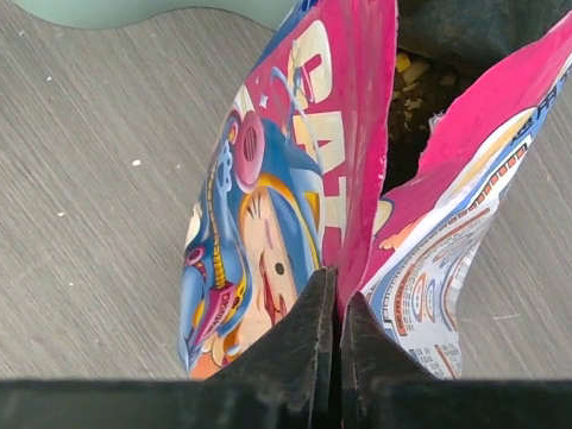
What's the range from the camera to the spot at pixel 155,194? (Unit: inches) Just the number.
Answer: 15.6
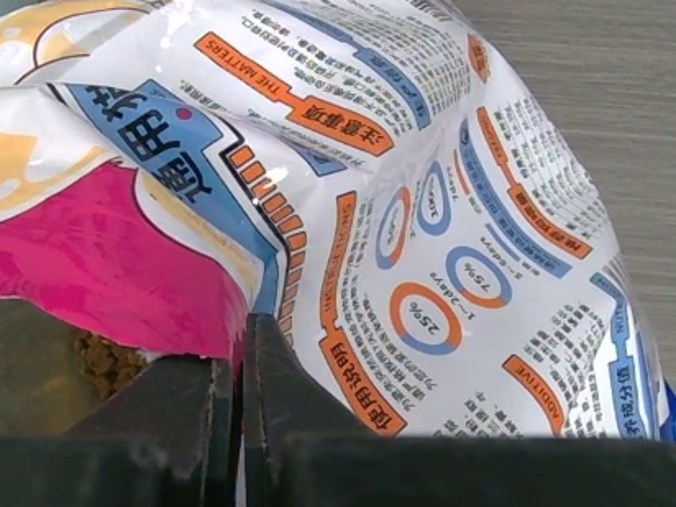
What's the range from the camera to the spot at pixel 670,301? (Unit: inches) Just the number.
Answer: 17.0
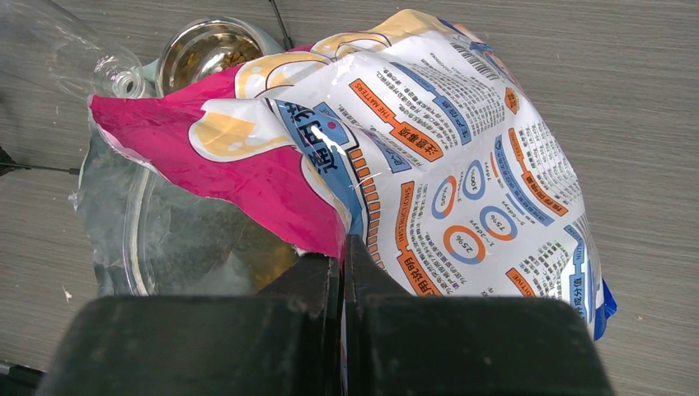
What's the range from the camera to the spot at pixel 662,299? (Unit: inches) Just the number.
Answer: 14.4
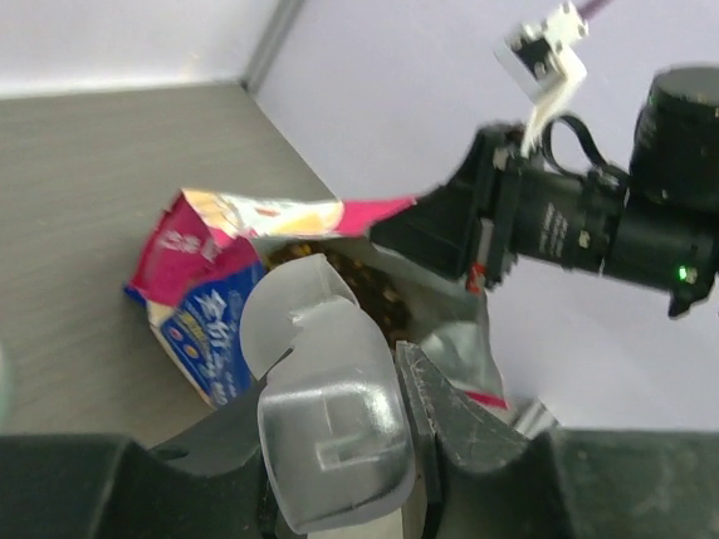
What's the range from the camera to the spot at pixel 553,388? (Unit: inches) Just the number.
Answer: 32.0
